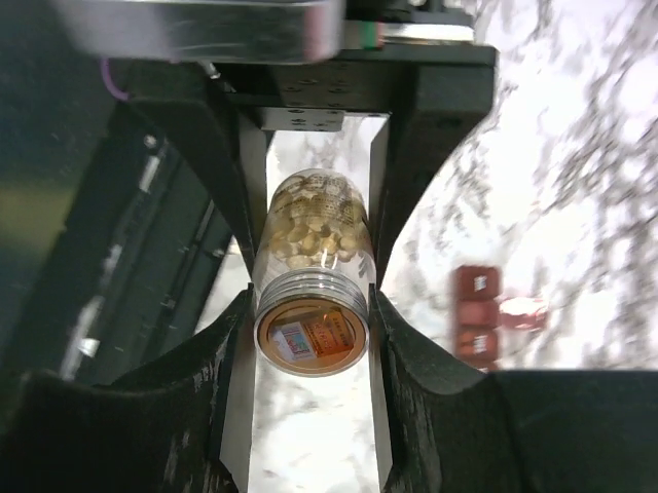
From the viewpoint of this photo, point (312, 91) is 12.9cm away.
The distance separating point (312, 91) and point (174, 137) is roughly 4.5cm.
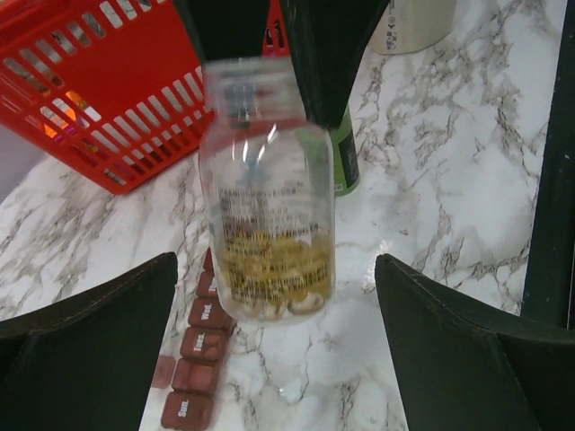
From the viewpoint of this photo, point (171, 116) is 42.5cm away.
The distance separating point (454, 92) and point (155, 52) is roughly 34.8cm.
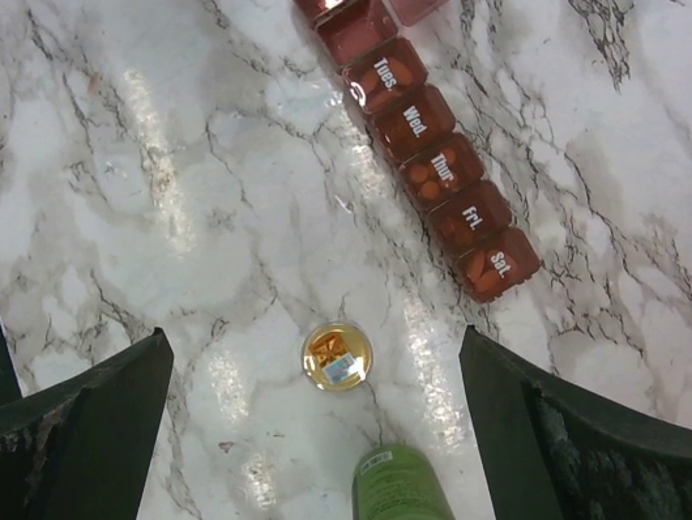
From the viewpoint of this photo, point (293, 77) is 29.0cm away.
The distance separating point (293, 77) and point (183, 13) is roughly 7.2cm.
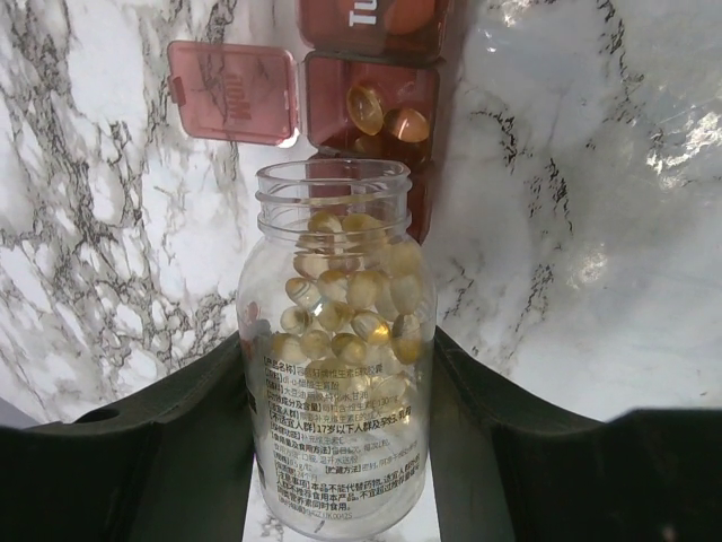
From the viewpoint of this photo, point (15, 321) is 35.8cm away.
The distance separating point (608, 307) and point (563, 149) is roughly 5.6cm.
